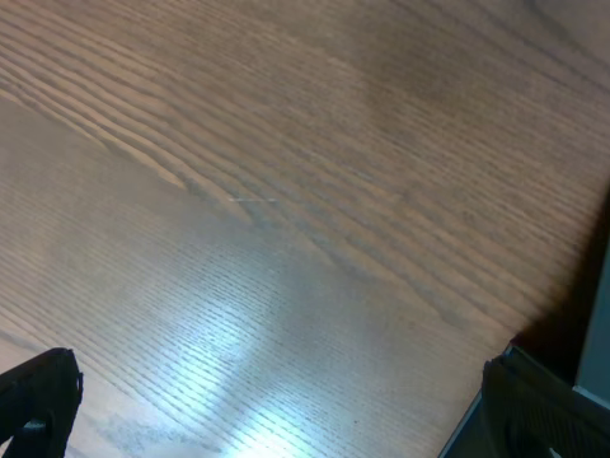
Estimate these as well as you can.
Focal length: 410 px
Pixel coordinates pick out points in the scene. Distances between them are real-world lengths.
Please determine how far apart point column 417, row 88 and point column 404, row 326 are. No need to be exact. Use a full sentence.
Measured in 3D, the distance from point column 417, row 88 to point column 404, row 326 is 7 inches.

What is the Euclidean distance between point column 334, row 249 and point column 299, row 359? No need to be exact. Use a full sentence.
The actual distance between point column 334, row 249 and point column 299, row 359 is close to 4 inches.

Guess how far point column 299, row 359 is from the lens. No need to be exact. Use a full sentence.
From the viewpoint of this photo, point column 299, row 359 is 13 inches away.

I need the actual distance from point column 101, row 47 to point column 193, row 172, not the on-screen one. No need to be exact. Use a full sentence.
The vector from point column 101, row 47 to point column 193, row 172 has a length of 5 inches.

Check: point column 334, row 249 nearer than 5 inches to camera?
nope

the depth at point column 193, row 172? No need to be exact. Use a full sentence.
The camera sees point column 193, row 172 at a depth of 13 inches.

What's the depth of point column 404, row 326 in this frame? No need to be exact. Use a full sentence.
The distance from the camera to point column 404, row 326 is 13 inches.

